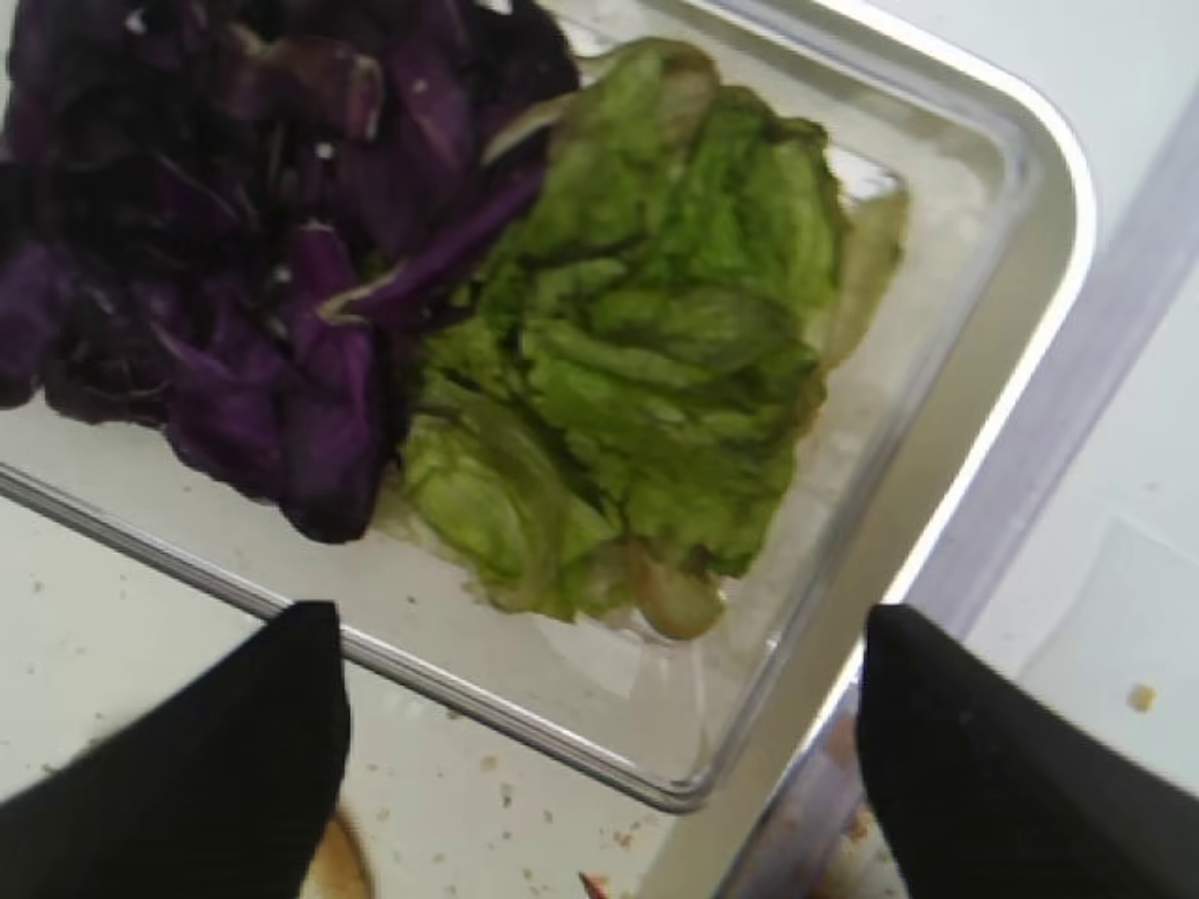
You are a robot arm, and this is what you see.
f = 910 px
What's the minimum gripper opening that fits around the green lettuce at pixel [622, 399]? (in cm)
7.1 cm.

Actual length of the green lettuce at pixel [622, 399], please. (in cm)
11.4 cm.

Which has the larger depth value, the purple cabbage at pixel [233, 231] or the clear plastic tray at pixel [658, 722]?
The clear plastic tray.

